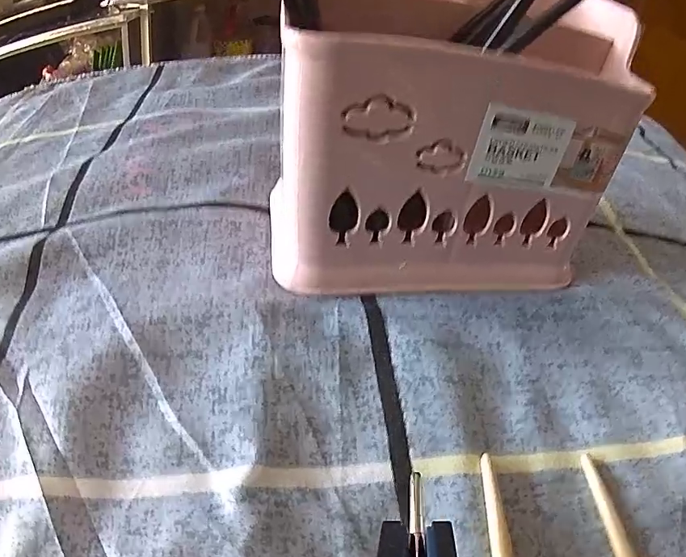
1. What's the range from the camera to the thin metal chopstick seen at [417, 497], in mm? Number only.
138
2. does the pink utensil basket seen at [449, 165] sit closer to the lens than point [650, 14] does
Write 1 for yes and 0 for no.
1
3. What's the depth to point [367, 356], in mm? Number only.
183
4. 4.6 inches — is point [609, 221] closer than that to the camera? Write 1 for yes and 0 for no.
0
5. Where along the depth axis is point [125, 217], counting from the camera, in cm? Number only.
24.6
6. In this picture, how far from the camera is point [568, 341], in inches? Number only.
7.8
